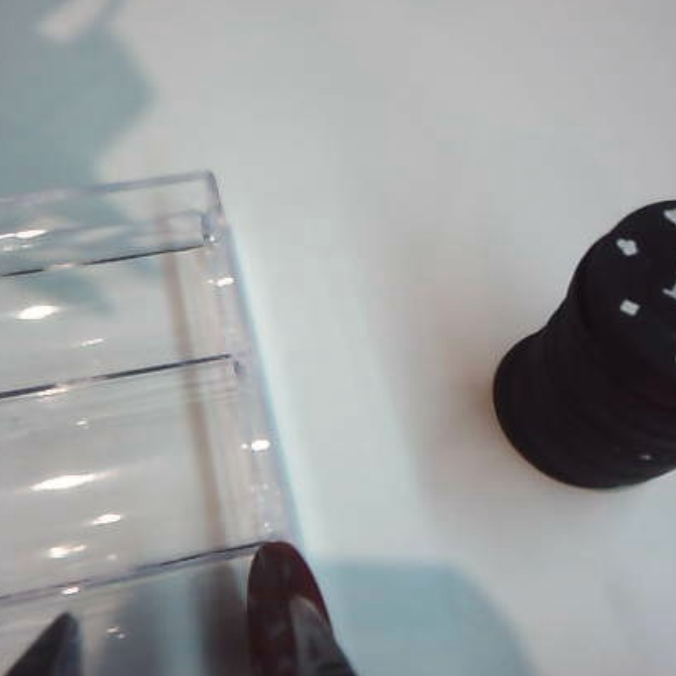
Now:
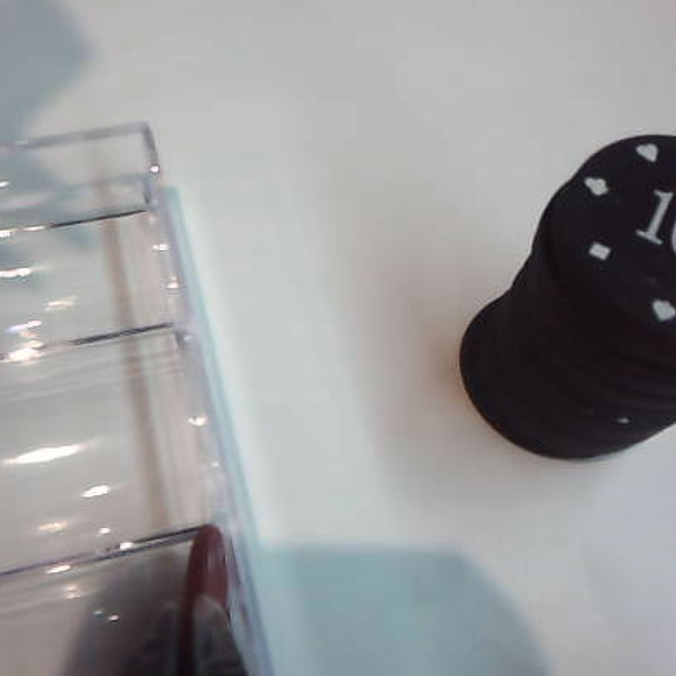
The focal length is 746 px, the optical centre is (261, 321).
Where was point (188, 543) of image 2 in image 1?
[245, 557]
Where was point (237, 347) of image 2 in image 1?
[287, 376]
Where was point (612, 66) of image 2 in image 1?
[642, 113]
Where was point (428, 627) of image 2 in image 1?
[462, 640]
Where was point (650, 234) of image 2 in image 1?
[675, 292]
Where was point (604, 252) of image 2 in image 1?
[633, 308]
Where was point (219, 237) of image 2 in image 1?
[271, 272]
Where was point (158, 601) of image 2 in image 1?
[216, 609]
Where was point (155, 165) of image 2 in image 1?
[216, 205]
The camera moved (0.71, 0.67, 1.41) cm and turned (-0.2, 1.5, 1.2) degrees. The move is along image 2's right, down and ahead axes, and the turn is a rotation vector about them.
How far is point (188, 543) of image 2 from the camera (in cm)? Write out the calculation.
Same point in image 1: (245, 557)
Lens distortion: small
Corrected for the turn = (245, 557) rotated by (0.2, -1.5, -1.2) degrees = (230, 555)
Disparity in x = 230 - 188 = 42 px
Pixels from centre = 230 - 261 = -31 px
Depth = (focal length * move right - pixels from centre * move ahead) / disparity = (746 * 0.71 - (-31) * 1.41) / 42 = (529.66 - (-43.71)) / 42 = 573.37 / 42 = 13.7 cm
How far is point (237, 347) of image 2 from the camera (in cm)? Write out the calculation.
Same point in image 1: (287, 376)
Lens distortion: small
Corrected for the turn = (287, 376) rotated by (0.2, -1.5, -1.2) degrees = (269, 373)
Disparity in x = 269 - 237 = 32 px
Pixels from centre = 269 - 261 = 8 px
Depth = (focal length * move right - pixels from centre * move ahead) / disparity = (746 * 0.71 - 8 * 1.41) / 32 = (529.66 - 11.28) / 32 = 518.38 / 32 = 16.2 cm
